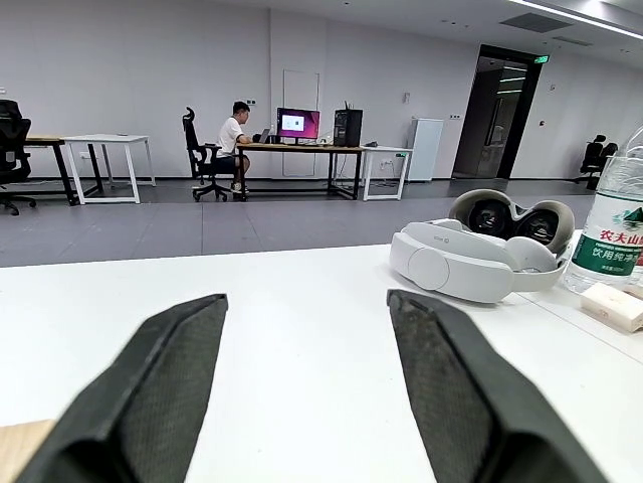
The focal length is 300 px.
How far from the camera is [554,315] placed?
0.343 m

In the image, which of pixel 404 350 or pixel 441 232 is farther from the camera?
pixel 441 232

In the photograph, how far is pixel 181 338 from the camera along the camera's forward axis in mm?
70

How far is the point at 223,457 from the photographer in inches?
6.99

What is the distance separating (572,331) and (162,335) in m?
0.395

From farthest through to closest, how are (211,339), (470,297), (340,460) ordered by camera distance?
(470,297) → (340,460) → (211,339)

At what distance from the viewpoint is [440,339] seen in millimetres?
67

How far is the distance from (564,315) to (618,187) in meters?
0.157

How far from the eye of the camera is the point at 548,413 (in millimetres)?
52

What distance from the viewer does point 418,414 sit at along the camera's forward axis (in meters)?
0.079

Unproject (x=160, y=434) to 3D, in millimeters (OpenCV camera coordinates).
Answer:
(-32, 34, 61)

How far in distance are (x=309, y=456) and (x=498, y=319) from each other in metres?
0.253

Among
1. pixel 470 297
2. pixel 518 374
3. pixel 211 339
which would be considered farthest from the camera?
pixel 470 297

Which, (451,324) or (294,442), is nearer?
(451,324)

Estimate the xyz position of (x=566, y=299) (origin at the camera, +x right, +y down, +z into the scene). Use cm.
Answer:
(30.6, 4.0, 37.4)

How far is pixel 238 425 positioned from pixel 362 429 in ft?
0.262

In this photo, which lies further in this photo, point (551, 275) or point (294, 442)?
point (551, 275)

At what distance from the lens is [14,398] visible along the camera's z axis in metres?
0.205

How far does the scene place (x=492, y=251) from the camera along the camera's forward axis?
1.157 ft

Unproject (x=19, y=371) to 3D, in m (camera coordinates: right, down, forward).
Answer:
(-0.225, 0.079, 0.226)

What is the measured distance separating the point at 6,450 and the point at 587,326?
0.486 meters

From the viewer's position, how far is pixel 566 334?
0.312 m

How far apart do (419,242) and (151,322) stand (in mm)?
357
